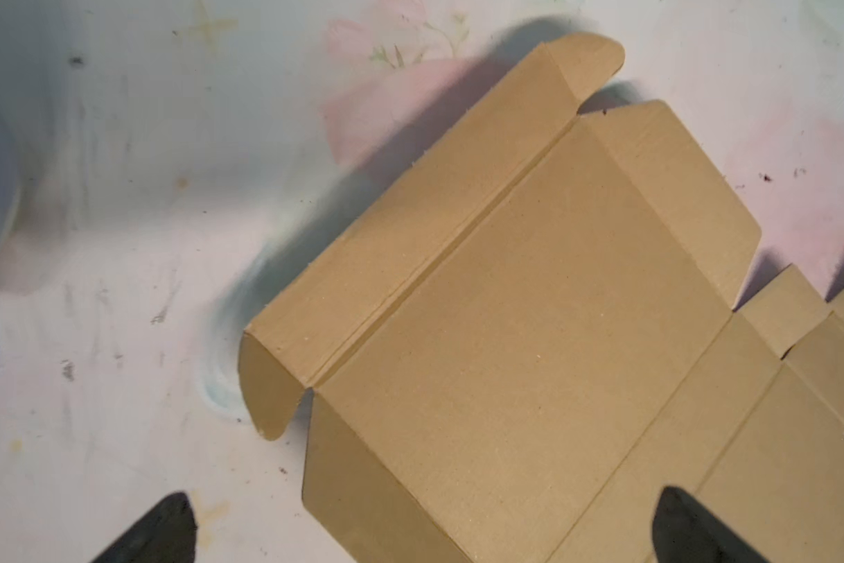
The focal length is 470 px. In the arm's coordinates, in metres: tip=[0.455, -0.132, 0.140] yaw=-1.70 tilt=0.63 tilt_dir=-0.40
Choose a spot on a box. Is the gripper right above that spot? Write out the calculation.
Box: at (564, 325)
Spot straight below the gripper: (362, 394)
Gap right in the image ≈ 0.109 m
Gap up in the image ≈ 0.029 m
Image right, in the arm's axes = (cos(yaw), sin(yaw)) = (cos(-1.70), sin(-1.70)) = (-0.129, -0.992)
Image up, in the arm's axes = (-sin(yaw), cos(yaw)) = (0.992, -0.129)
Move = gap right × image right + gap up × image up = 0.109 × (-0.129, -0.992) + 0.029 × (0.992, -0.129) = (0.015, -0.112) m
Goal = tip + move = (0.455, -0.132) + (0.015, -0.112) = (0.470, -0.244) m
Length of the move = √(0.015² + (-0.112)²) = 0.113 m
Lined up (within 0.02 m)? 0.113 ≥ 0.02, so no
